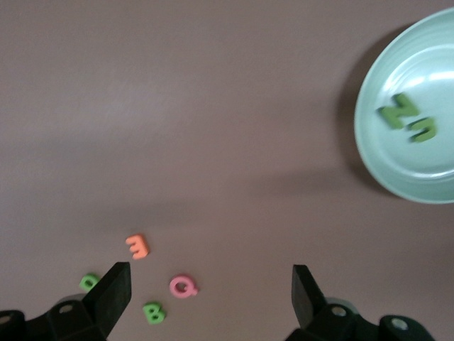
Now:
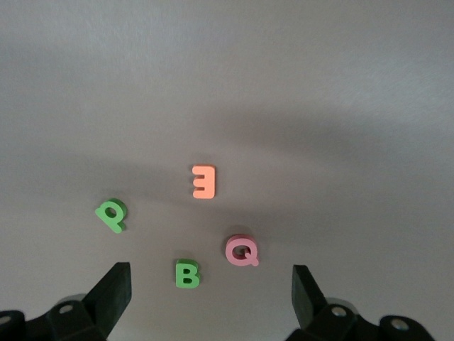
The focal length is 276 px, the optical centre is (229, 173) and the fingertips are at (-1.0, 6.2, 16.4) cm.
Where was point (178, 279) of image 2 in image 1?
[148, 318]
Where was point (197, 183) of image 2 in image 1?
[133, 249]
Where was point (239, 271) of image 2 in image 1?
[185, 302]
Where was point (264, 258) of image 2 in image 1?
[201, 287]
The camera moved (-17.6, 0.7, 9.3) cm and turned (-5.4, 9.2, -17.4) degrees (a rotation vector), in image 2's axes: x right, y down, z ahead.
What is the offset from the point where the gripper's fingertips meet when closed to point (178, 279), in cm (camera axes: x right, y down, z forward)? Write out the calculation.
Same point in image 1: (148, 318)
Lens distortion: small
With the camera's turn undone = (148, 318) rotated by (5.4, -9.2, 17.4) degrees = (64, 258)
Shift in x = 64 − 178 = -114 px
Pixels from centre = 64 − 229 = -165 px
Depth = (focal length × move right − pixels from centre × move ahead) ÷ shift = (276 × (-17.6) − (-165) × 9.3) ÷ (-114) = (-4857.6 − (-1534.5)) ÷ (-114) = -3323.1 ÷ (-114) = 29.1 cm
Right of the camera = (x − centre x) × depth ÷ focal length = (178 − 229) × 29.1 ÷ 276 = -5.4 cm
Down from the camera = (y − centre y) × depth ÷ focal length = (279 − 173) × 29.1 ÷ 276 = 11.2 cm
Offset = (right, down, depth) − fingertips = (-5.4, 11.2, 29.1) − (-1.0, 6.2, 16.4) = (-4.4, 5.0, 12.7) cm
Would closing now pinch that exact spot? no
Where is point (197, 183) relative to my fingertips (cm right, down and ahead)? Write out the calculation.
Same point in image 1: (133, 249)
Lens distortion: small
With the camera's turn undone = (133, 249) rotated by (5.4, -9.2, 17.4) degrees = (67, 186)
Shift in x = 67 − 197 = -130 px
Pixels from centre = 67 − 229 = -162 px
Depth = (focal length × move right − pixels from centre × move ahead) ÷ shift = (276 × (-17.6) − (-162) × 9.3) ÷ (-130) = (-4857.6 − (-1506.6)) ÷ (-130) = -3351 ÷ (-130) = 25.8 cm
Right of the camera = (x − centre x) × depth ÷ focal length = (197 − 229) × 25.8 ÷ 276 = -3.0 cm
Down from the camera = (y − centre y) × depth ÷ focal length = (183 − 173) × 25.8 ÷ 276 = 0.9 cm
Offset = (right, down, depth) − fingertips = (-3.0, 0.9, 25.8) − (-1.0, 6.2, 16.4) = (-2.0, -5.3, 9.4) cm
Would closing now pinch that exact spot? no
